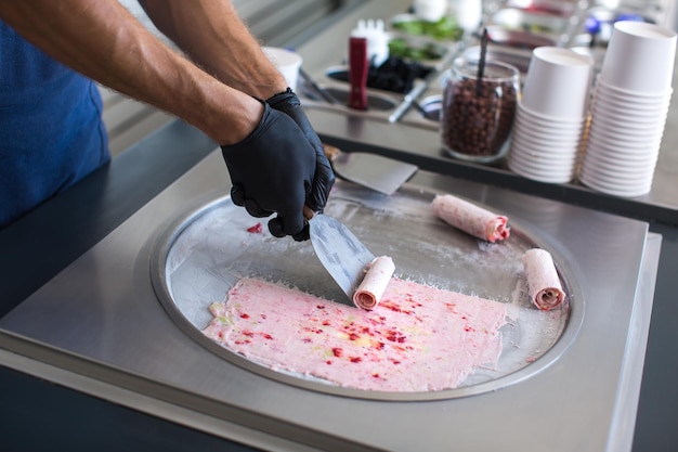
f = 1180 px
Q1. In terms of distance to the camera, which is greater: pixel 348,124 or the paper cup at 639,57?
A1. Pixel 348,124.

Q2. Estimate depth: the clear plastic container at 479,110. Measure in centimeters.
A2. 148.7 centimeters.

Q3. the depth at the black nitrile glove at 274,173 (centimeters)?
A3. 120.1 centimeters.

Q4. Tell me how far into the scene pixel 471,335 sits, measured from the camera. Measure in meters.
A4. 1.196 meters.

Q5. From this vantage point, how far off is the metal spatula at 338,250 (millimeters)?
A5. 1271 millimeters.

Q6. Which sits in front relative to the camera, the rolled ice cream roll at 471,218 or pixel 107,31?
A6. Pixel 107,31.

